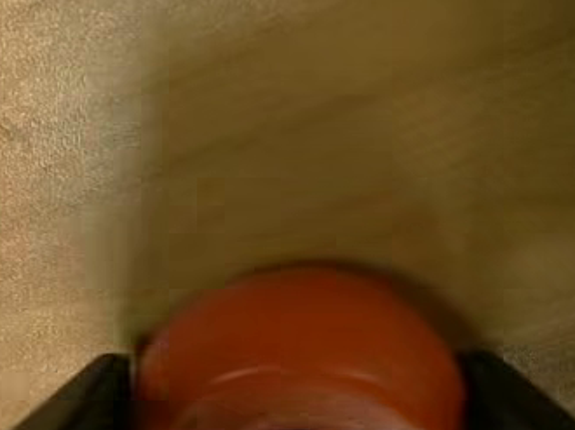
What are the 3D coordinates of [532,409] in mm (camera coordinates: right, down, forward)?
(25, 20, 72)

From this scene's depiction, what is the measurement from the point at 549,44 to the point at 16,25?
62mm

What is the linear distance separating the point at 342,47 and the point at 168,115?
23 millimetres

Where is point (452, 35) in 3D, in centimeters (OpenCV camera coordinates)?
(1.9, -2.0, 7.6)

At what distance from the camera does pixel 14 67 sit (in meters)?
0.080

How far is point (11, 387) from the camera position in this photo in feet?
0.342

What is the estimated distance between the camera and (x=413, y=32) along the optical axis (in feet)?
0.249

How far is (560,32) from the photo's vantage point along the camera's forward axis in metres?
0.075

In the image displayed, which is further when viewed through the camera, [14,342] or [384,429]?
[14,342]

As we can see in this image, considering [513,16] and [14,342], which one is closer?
[513,16]

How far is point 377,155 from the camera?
83 mm

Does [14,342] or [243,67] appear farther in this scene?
[14,342]

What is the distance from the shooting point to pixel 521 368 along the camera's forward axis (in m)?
0.097

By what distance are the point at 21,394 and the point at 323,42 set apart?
0.070 meters

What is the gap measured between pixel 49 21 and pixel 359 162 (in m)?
0.040

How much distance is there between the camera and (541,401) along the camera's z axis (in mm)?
71

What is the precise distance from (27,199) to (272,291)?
3.4cm

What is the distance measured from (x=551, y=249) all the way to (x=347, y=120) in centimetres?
3.2

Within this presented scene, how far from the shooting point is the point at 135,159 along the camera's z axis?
0.085 meters

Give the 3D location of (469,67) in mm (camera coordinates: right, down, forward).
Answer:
(21, -17, 77)

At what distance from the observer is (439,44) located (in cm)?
7.6
